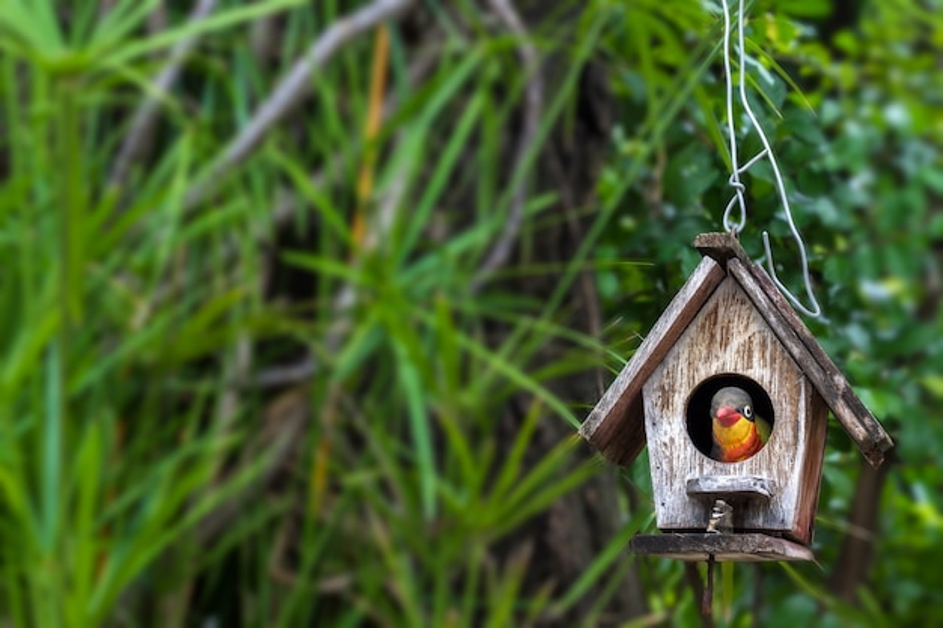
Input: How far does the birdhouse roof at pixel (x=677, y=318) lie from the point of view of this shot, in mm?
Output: 1368 mm
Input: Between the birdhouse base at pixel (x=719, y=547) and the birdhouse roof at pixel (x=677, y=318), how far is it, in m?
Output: 0.167 m
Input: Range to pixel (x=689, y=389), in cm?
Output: 138.7 cm
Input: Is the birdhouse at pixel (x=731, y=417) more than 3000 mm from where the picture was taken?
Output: no
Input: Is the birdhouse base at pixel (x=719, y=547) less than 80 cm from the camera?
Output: no
